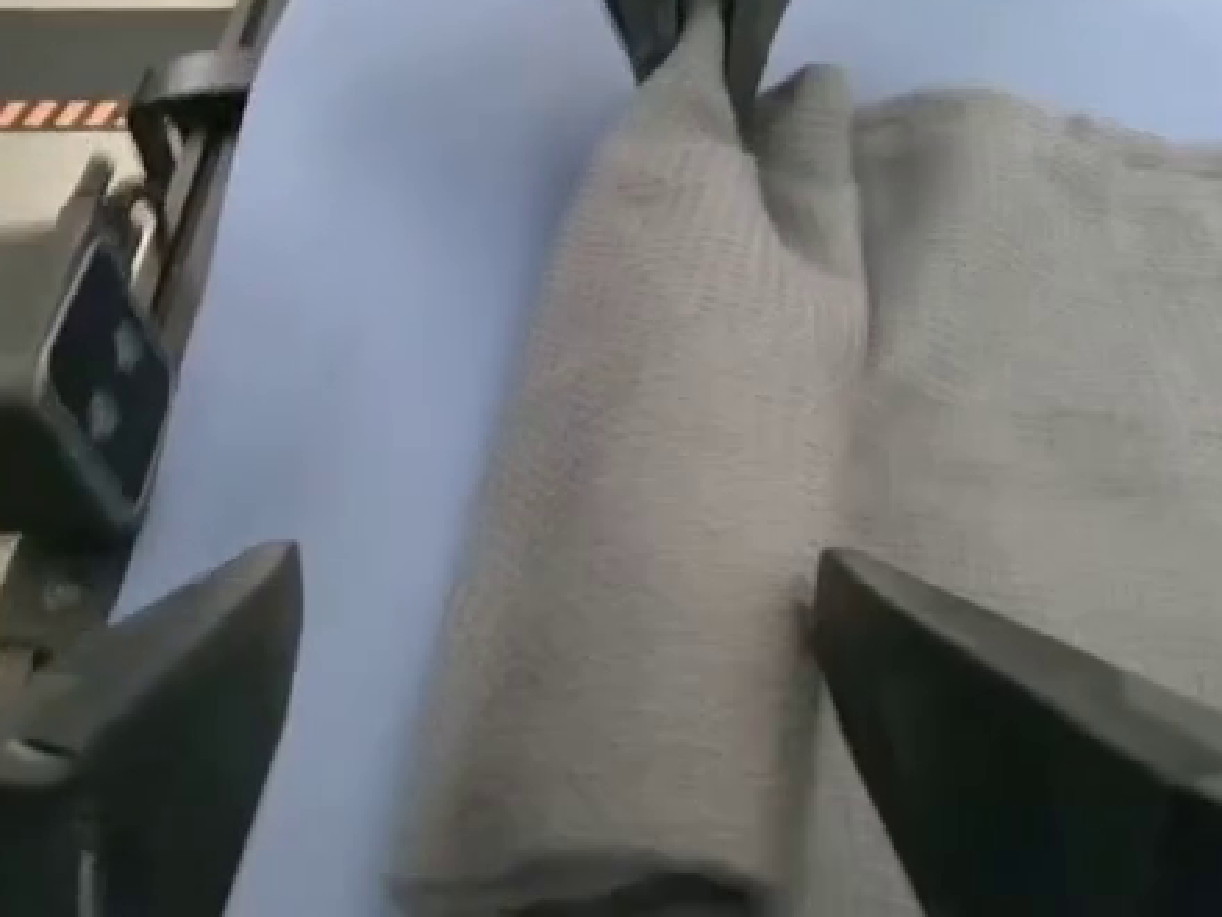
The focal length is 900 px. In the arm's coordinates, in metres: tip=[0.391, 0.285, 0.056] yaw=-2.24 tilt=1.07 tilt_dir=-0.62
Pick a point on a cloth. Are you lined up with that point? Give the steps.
Cloth: at (951, 334)
Spot straight below the gripper: (575, 752)
Gap right in the image ≈ 0.095 m
Gap up in the image ≈ 0.096 m
Image right, in the arm's axes = (cos(yaw), sin(yaw)) = (cos(-2.24), sin(-2.24)) = (-0.620, -0.784)
Image up, in the arm's axes = (-sin(yaw), cos(yaw)) = (0.784, -0.620)
Move = gap right · image right + gap up · image up = 0.095 · (-0.620, -0.784) + 0.096 · (0.784, -0.620) = (0.016, -0.134) m
New position = tip + move = (0.391, 0.285) + (0.016, -0.134) = (0.407, 0.151) m
Distance to move = √(0.016² + (-0.134)²) = 0.135 m
Lined up (within 0.02 m)? 0.135 ≥ 0.02, so no
